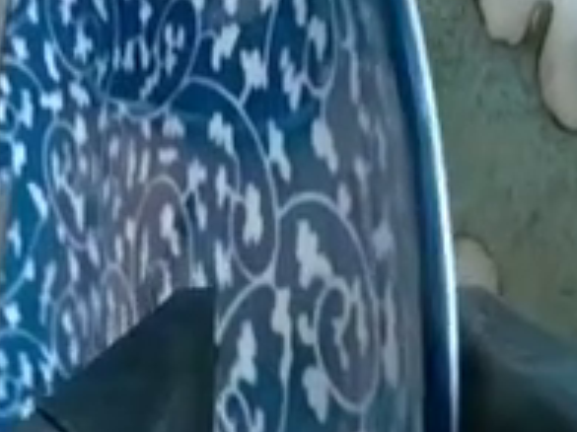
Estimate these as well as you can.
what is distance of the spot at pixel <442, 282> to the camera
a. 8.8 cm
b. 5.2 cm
a. 8.8 cm
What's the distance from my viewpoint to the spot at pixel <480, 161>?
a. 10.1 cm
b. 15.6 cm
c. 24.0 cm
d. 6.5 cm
c. 24.0 cm
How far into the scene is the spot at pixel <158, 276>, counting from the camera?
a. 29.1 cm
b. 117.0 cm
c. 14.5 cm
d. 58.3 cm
c. 14.5 cm
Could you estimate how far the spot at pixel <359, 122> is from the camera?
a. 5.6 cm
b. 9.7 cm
b. 9.7 cm
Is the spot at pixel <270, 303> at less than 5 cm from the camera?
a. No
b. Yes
a. No
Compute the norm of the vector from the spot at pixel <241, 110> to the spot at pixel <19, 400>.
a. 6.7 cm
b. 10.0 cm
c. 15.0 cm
b. 10.0 cm
